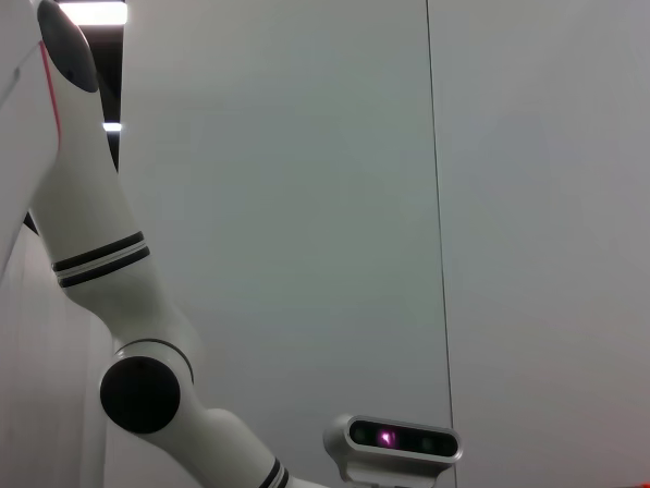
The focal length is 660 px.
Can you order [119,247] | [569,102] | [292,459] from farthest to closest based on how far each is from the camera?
[569,102], [292,459], [119,247]

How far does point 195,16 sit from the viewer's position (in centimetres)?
86.7

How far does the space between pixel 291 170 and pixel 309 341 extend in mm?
211

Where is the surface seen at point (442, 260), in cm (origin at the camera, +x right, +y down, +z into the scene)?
(14.1, 2.0, 78.8)

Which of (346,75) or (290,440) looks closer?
(290,440)

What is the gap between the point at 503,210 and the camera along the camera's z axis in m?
0.805

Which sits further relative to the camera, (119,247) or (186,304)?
(186,304)

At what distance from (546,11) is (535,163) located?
0.728ft

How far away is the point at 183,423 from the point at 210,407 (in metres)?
0.291

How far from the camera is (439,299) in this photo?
77.6 centimetres

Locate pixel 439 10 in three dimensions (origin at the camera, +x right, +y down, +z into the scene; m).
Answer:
(0.152, -0.312, 0.879)

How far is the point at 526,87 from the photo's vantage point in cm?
85.1

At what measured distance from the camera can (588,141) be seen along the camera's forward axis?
2.734 ft

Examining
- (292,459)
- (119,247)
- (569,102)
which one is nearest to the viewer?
(119,247)

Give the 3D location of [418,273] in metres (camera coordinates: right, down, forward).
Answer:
(0.112, 0.036, 0.783)

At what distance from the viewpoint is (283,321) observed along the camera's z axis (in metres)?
0.767

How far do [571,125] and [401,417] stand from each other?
1.394ft

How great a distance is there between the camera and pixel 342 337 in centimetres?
76.5

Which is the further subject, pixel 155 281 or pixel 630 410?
pixel 630 410

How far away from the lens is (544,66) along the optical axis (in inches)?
33.86

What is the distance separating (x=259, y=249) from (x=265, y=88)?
21.2 centimetres

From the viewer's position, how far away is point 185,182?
80.4cm

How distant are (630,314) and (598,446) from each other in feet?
0.514
